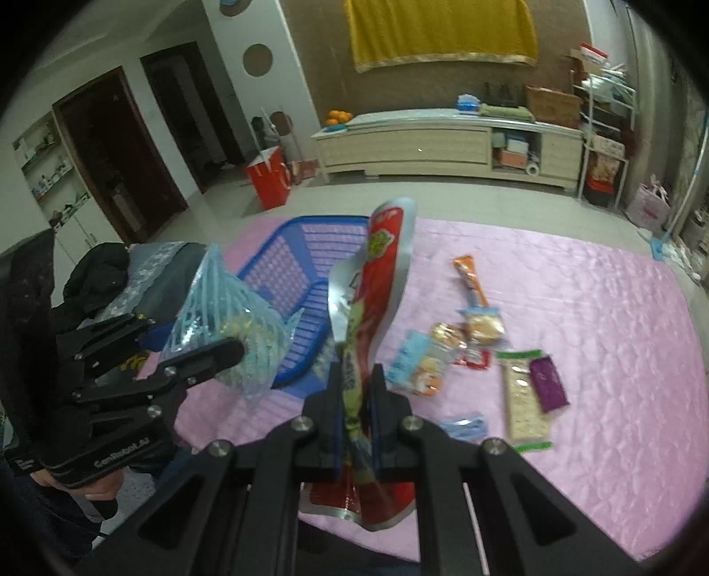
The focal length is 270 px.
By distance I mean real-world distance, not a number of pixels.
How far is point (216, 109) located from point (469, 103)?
3.15 meters

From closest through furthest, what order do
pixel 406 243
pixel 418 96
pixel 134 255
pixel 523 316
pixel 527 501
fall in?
pixel 527 501 → pixel 406 243 → pixel 523 316 → pixel 134 255 → pixel 418 96

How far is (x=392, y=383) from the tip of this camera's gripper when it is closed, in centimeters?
19.4

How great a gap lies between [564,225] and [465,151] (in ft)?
2.26

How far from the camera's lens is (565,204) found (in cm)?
113.0

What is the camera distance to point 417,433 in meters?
0.07

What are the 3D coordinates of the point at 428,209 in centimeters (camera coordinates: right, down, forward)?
(38.0, -47.8, 132.6)

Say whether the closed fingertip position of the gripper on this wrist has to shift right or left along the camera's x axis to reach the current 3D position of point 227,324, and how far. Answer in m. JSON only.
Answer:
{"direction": "left", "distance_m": 0.071}

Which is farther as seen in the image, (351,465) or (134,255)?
(134,255)

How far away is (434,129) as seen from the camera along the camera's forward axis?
1.26 metres

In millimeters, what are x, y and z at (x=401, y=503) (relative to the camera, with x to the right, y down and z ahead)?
(17, 77, 80)

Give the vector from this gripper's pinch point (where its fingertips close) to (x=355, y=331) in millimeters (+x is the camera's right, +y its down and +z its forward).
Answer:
(-1, -26, -40)

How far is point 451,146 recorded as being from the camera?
130.7cm

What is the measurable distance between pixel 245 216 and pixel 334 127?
90.7cm

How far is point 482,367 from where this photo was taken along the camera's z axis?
0.32 m

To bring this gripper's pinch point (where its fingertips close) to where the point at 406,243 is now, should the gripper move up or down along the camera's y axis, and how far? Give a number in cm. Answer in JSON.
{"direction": "up", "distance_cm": 5.5}

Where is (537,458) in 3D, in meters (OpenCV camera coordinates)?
(0.208, 0.181, 0.219)

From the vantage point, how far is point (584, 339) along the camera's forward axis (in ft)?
0.94

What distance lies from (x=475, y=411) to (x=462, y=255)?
0.906 feet

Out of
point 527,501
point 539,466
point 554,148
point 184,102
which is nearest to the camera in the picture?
point 527,501

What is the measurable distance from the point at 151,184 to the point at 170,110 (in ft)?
4.52

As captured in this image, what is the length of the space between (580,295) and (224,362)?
1.600 ft

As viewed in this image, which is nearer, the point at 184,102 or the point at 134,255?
the point at 134,255

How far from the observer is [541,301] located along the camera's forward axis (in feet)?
1.16

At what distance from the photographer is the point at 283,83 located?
4.968ft

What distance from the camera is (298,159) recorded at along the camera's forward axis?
203.5cm

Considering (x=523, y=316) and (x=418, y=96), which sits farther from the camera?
(x=418, y=96)
